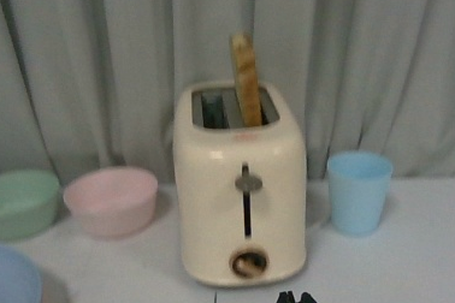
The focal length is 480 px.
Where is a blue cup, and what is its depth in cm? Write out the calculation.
Pixel: (358, 194)
Opposite edges: (360, 152), (360, 235)
Span in pixels = 235 - 152 = 83 px
True span: about 10.5 cm
Distance from the camera = focal length * true span / span in pixels = 480 * 10.5 / 83 = 60.7 cm
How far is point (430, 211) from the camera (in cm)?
63.7
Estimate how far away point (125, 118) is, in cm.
63.6
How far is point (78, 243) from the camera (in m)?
0.595
